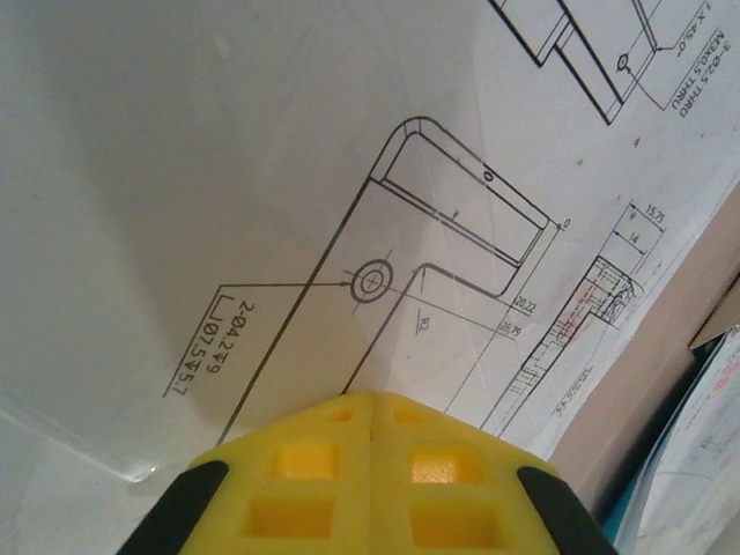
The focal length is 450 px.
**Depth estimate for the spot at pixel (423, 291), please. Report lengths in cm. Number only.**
8.5

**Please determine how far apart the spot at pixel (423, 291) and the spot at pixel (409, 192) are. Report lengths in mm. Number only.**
21

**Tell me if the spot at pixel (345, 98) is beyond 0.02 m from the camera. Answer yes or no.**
Yes

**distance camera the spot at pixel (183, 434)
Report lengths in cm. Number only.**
7.1

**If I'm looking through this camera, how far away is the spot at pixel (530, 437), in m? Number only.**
0.138

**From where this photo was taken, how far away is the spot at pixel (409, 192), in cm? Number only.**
7.3

